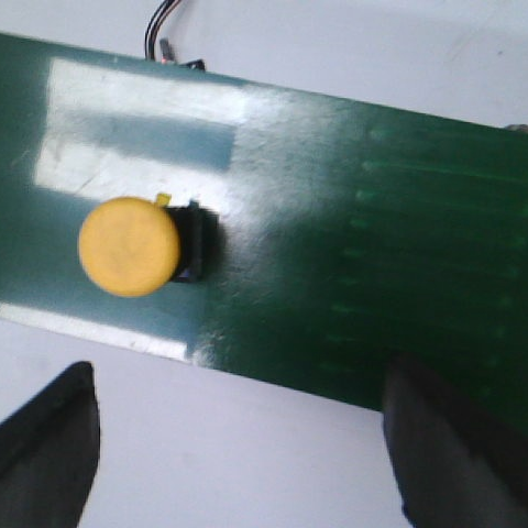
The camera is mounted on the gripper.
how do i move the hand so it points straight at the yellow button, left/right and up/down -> Approximately 3 cm left and 2 cm up.
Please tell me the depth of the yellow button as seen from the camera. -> Depth: 15 cm.
